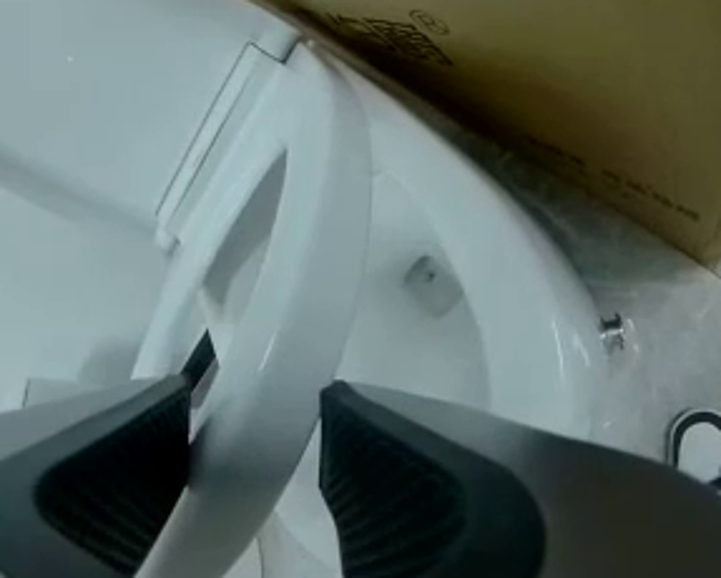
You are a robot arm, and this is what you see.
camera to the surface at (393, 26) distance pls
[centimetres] 29.7 centimetres.
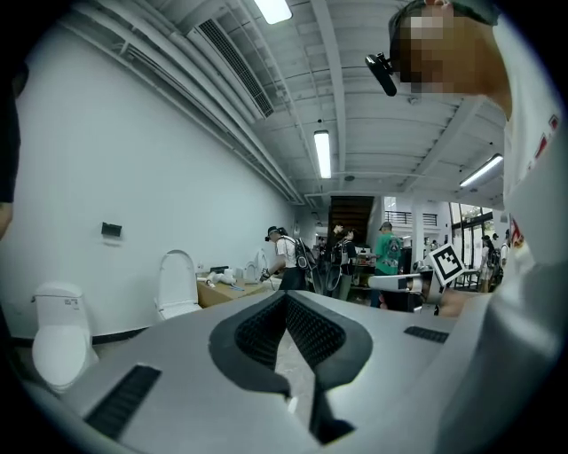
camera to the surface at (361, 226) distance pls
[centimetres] 388.1 centimetres.
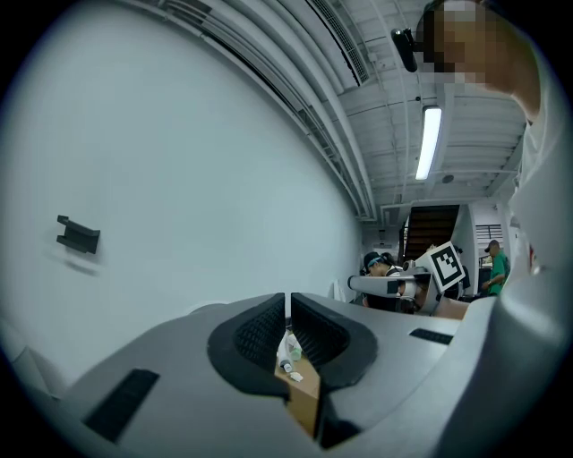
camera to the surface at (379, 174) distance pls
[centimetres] 204.5 centimetres.
